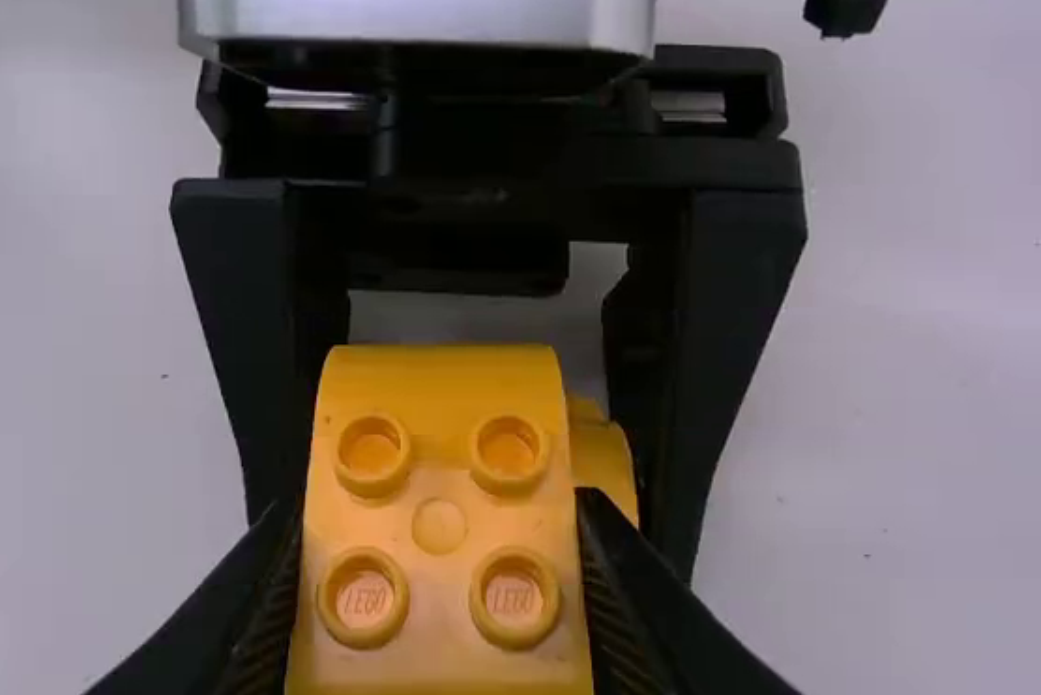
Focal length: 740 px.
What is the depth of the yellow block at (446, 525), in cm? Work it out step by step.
Physical size ≈ 3.2 cm
Edge pixels: (304, 525), (573, 525)
Size in pixels = 573 − 304 = 269 px
Distance = focal length × physical size / size in pixels = 740 × 3.2 / 269 = 8.8 cm
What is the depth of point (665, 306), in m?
0.12
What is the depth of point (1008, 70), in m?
0.24
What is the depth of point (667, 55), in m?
0.13
